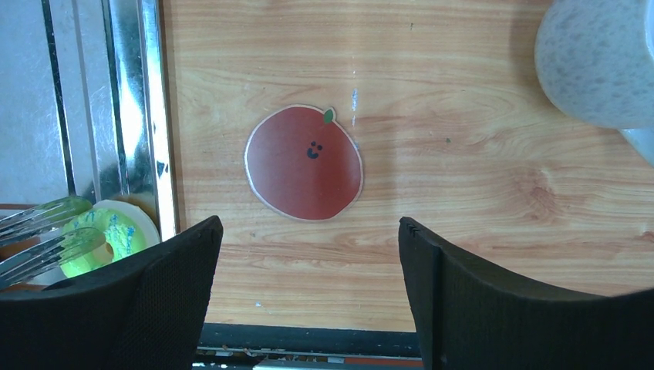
Question: Which side of the image has the speckled white mug in it, right or left?
A: left
B: right
Answer: B

Question: Suppose a sheet of paper hides the photo's left half. Would most of the speckled white mug be hidden?
A: no
B: yes
Answer: A

